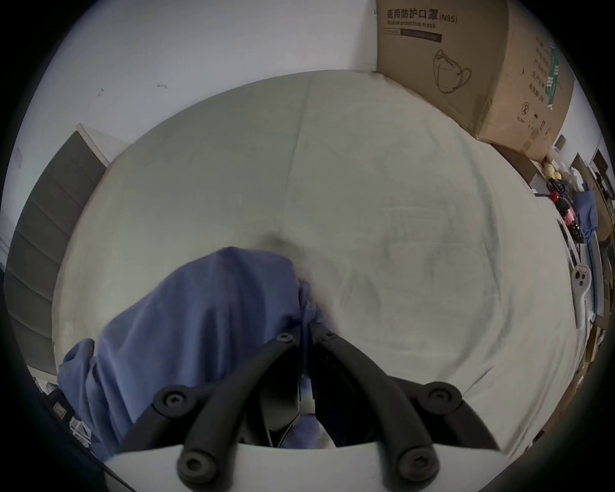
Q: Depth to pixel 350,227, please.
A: approximately 16 centimetres
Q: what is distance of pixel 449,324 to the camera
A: approximately 11 centimetres
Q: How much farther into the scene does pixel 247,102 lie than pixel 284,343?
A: approximately 28 centimetres
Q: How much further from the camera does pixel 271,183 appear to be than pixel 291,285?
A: approximately 8 centimetres
